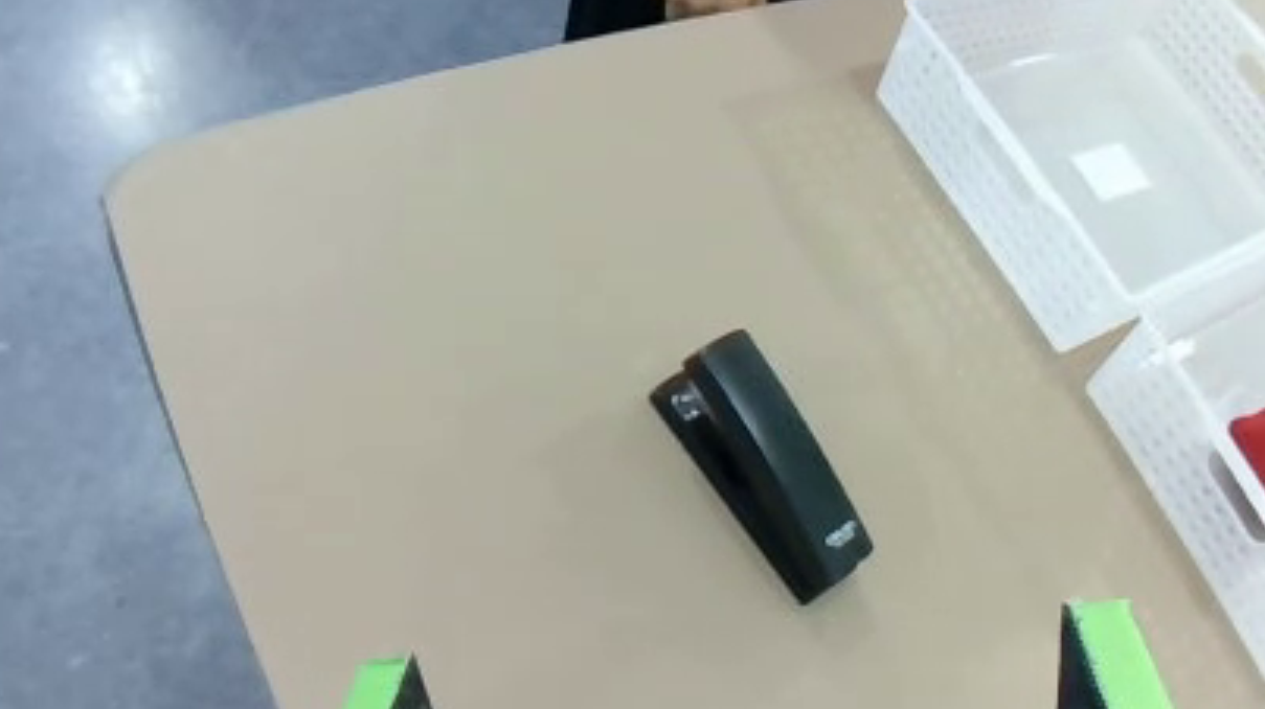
Which one is farther, camera-wise: the empty basket at [987, 180] or the black stapler at [758, 465]? Answer: the empty basket
What's the overall length of the black stapler at [758, 465]? Answer: 114 millimetres
Quick check: how far is the empty basket at [987, 180] from the black stapler at [758, 465]? Answer: 233 millimetres
